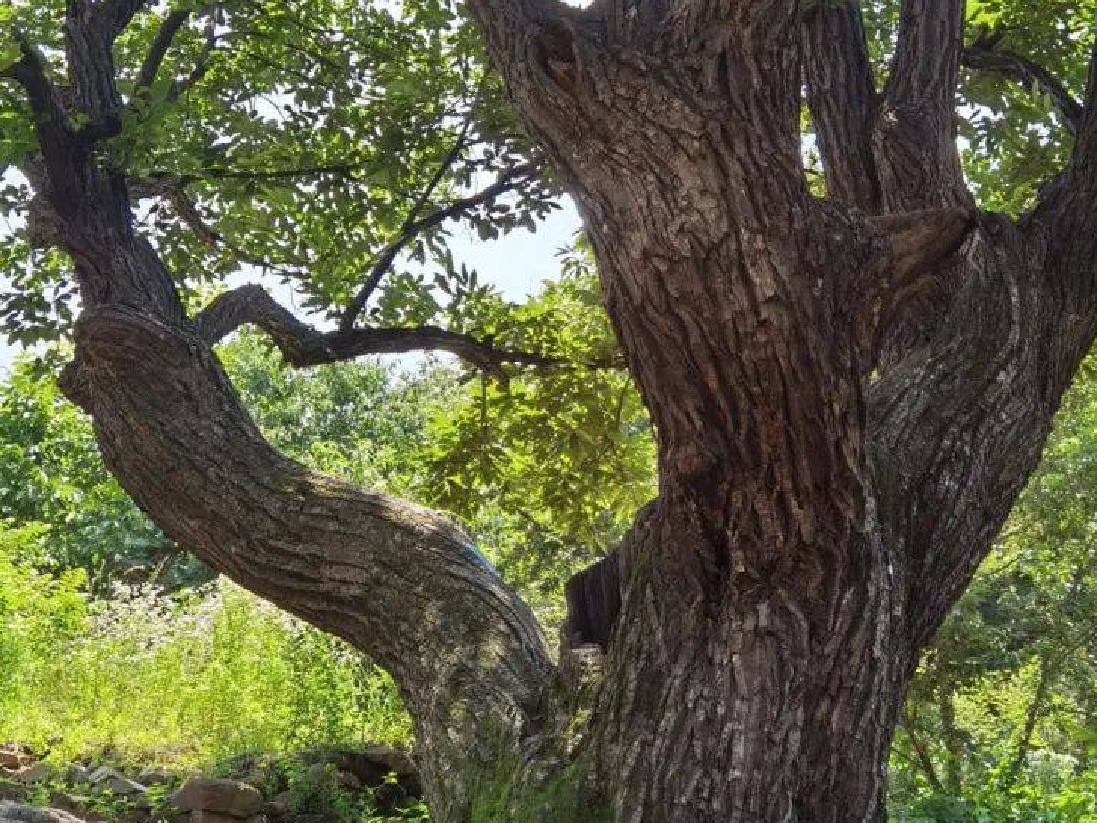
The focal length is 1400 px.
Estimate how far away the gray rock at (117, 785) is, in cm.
666.0
